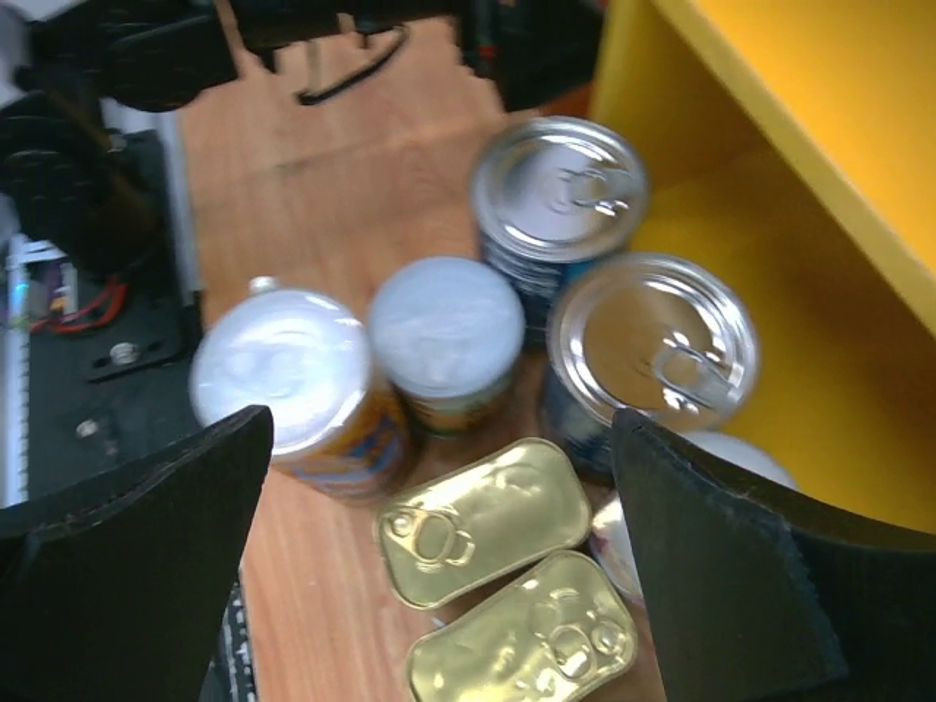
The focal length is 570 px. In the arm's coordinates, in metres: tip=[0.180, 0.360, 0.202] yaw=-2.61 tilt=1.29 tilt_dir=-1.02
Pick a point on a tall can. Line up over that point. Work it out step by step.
Tall can: pixel (560, 186)
Where the gripper would land: (460, 506)
Error right in the image ≈ 0.050 m
Error up in the image ≈ 0.141 m
Image right, in the arm's axes = (cos(yaw), sin(yaw)) = (cos(-2.61), sin(-2.61)) = (-0.862, -0.507)
Image up, in the arm's axes = (-sin(yaw), cos(yaw)) = (0.507, -0.862)
Move = error right × image right + error up × image up = 0.050 × (-0.862, -0.507) + 0.141 × (0.507, -0.862) = (0.028, -0.147) m
New position = tip + move = (0.180, 0.360) + (0.028, -0.147) = (0.208, 0.213) m
Length of the move = √(0.028² + (-0.147)²) = 0.150 m
Lined up to begin with (within 0.02 m)? 0.150 ≥ 0.02, so no
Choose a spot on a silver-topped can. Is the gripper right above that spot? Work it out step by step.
Silver-topped can: pixel (651, 337)
Where the gripper would land: (460, 506)
Error right in the image ≈ 0.083 m
Error up in the image ≈ 0.060 m
Image right, in the arm's axes = (cos(yaw), sin(yaw)) = (cos(-2.61), sin(-2.61)) = (-0.862, -0.507)
Image up, in the arm's axes = (-sin(yaw), cos(yaw)) = (0.507, -0.862)
Move = error right × image right + error up × image up = 0.083 × (-0.862, -0.507) + 0.060 × (0.507, -0.862) = (-0.041, -0.094) m
New position = tip + move = (0.180, 0.360) + (-0.041, -0.094) = (0.139, 0.266) m
Length of the move = √((-0.041)² + (-0.094)²) = 0.103 m
Lined up (within 0.02 m)? 0.103 ≥ 0.02, so no
